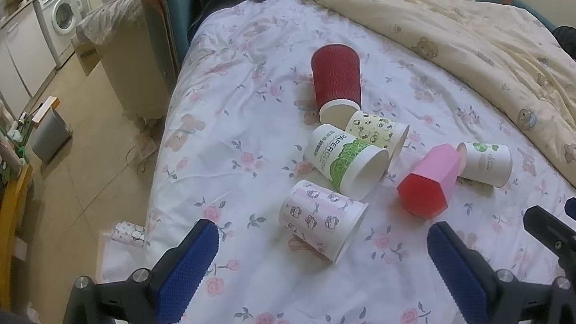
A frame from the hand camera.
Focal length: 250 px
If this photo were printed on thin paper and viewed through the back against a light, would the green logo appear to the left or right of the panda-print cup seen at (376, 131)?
left
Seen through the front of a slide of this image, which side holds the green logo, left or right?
right
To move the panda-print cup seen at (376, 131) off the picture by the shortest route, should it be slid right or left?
right
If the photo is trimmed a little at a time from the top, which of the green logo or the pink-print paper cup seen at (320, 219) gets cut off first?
the green logo
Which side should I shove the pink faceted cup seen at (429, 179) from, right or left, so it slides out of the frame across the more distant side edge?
right
